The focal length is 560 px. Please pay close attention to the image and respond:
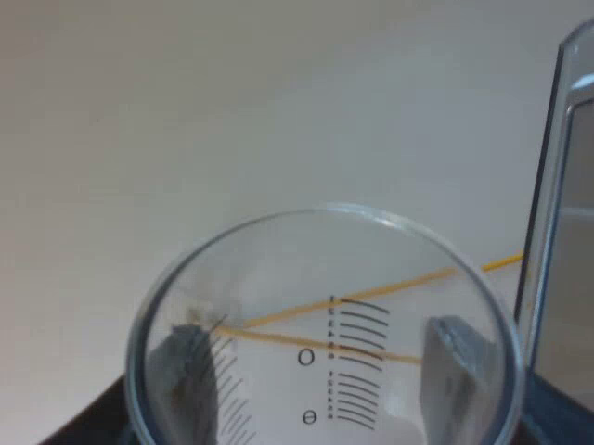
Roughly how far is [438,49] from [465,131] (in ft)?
0.357

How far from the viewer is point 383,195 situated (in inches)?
28.84

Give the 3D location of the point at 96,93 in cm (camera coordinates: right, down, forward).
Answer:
(-23.3, -16.1, 63.4)

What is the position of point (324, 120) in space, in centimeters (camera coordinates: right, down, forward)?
(2.4, -14.2, 68.8)

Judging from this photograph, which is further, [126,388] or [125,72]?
[125,72]

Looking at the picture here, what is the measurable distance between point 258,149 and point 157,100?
0.128 meters

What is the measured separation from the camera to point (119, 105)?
0.642 m

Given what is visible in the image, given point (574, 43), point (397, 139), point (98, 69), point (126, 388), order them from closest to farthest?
point (126, 388) < point (574, 43) < point (98, 69) < point (397, 139)

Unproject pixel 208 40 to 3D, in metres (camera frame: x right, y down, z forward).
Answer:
(-0.108, -0.221, 0.635)

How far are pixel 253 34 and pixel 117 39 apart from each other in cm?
14.9

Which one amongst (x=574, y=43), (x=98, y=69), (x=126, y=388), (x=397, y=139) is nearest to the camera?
(x=126, y=388)

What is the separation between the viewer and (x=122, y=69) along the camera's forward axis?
0.630 meters

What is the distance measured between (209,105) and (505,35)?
381mm

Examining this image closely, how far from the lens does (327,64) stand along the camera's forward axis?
669 mm

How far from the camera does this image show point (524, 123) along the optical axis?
2.441ft

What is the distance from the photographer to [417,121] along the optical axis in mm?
716

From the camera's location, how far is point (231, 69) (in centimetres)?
65.0

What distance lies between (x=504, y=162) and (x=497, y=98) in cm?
8.4

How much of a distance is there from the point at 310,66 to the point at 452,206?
0.264 meters

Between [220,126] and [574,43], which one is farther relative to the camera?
[220,126]

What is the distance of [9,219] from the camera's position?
26.29 inches

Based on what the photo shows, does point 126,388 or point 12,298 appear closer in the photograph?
point 126,388

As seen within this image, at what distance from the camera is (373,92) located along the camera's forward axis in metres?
0.691
